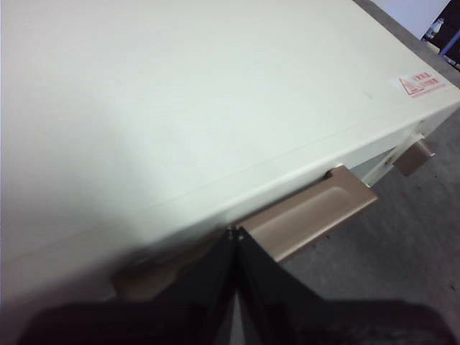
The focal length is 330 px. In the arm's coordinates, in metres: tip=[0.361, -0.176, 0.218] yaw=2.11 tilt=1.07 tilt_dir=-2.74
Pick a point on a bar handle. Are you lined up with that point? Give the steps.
Bar handle: pixel (309, 213)
Spot straight below the gripper: (233, 259)
Offset right in the picture ~ 0.039 m
Offset up in the picture ~ 0.030 m
Picture right, in the arm's axes = (cos(yaw), sin(yaw)) = (cos(2.11), sin(2.11)) = (-0.513, 0.858)
Picture up, in the arm's axes = (-sin(yaw), cos(yaw)) = (-0.858, -0.513)
Move = offset right * picture right + offset up * picture up = 0.039 * (-0.513, 0.858) + 0.030 * (-0.858, -0.513) = (-0.046, 0.018) m
Goal = tip + move = (0.361, -0.176) + (-0.046, 0.018) = (0.315, -0.158) m
Distance to move = sqrt((-0.046)**2 + 0.018**2) = 0.049 m
Lined up (within 0.02 m)? 0.049 >= 0.02, so no
